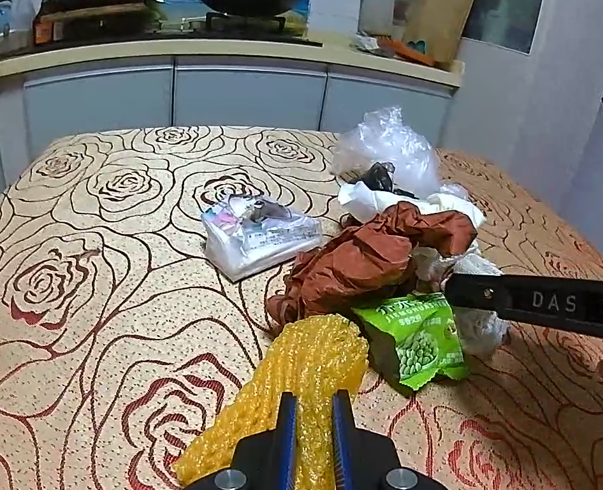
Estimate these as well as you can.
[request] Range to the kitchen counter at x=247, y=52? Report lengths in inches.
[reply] That's 32.5 in.
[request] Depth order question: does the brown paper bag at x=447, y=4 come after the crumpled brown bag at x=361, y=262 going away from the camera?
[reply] Yes.
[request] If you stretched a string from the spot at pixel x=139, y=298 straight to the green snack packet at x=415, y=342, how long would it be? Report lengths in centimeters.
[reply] I get 15.2 cm.
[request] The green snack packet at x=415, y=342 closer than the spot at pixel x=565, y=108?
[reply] Yes.
